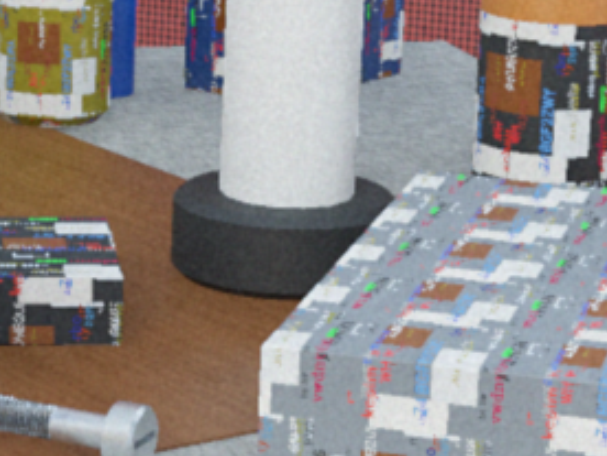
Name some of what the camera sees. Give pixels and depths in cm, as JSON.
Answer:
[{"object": "box", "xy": [25, 283], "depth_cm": 108.8}]

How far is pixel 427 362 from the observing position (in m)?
0.91

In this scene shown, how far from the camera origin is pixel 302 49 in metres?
1.16

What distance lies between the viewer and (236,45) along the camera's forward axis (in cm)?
117.4

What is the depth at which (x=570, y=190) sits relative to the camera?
3.745 ft

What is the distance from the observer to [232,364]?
1.08 meters

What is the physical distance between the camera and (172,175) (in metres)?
1.37

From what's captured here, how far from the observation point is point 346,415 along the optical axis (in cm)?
92.1

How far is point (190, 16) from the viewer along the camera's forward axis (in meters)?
1.56
